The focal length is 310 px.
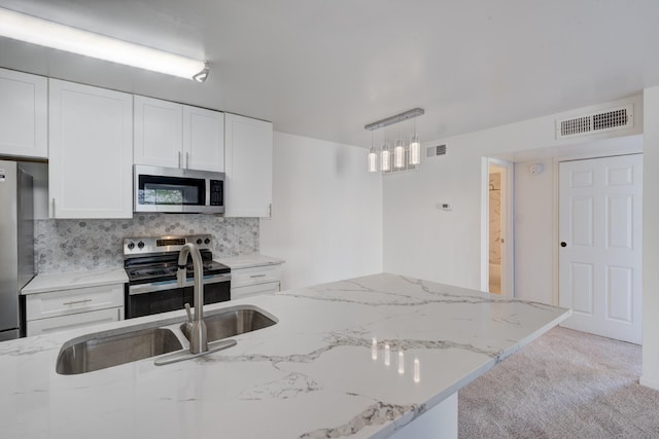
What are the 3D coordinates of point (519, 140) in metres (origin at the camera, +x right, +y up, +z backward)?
(1.97, 0.82, -3.24)

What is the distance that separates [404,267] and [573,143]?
2.42 metres

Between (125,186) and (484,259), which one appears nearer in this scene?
(125,186)

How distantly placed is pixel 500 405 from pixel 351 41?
2.53m

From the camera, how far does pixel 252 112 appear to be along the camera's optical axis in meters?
2.95

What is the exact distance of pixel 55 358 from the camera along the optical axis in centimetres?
96

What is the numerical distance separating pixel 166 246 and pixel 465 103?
2968mm

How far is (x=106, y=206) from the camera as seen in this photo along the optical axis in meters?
2.36

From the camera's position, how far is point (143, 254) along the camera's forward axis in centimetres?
274

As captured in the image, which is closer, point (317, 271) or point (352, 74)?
point (352, 74)

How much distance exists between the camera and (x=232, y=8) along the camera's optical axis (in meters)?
1.49

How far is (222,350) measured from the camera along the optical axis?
1.01 m

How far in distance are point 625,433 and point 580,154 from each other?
2.76 meters

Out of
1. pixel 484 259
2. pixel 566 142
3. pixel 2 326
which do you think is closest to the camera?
pixel 2 326

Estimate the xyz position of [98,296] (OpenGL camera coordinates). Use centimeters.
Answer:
(-160, -53, -216)

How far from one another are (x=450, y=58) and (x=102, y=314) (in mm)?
2871

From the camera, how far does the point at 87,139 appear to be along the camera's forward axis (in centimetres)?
228

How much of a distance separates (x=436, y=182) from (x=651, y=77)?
6.94 feet

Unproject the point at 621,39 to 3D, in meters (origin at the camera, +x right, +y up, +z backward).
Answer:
(1.64, 1.01, -1.75)

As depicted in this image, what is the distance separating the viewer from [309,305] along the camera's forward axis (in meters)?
1.49

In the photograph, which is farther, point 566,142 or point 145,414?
point 566,142

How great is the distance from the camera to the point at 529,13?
1.53 meters

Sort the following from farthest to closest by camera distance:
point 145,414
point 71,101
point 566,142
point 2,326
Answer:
1. point 566,142
2. point 71,101
3. point 2,326
4. point 145,414
